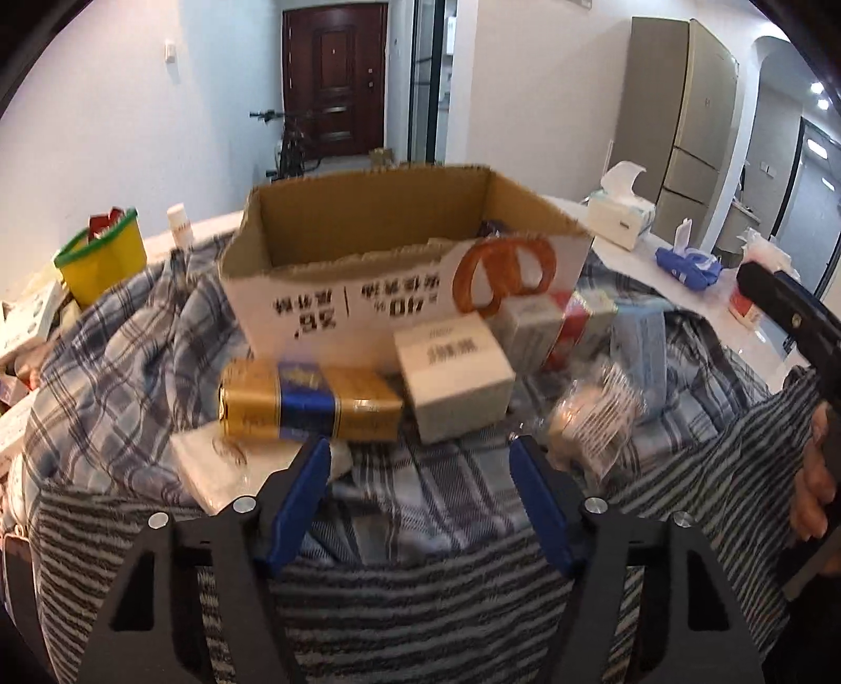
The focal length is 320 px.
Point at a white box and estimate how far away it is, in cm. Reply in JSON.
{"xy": [454, 379], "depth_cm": 15.5}
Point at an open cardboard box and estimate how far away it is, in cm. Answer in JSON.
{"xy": [399, 252], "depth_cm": 14.8}
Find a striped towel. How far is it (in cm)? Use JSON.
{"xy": [409, 605], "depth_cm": 9.7}
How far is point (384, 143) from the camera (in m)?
3.386
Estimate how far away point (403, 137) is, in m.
2.711
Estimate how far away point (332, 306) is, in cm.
15.8
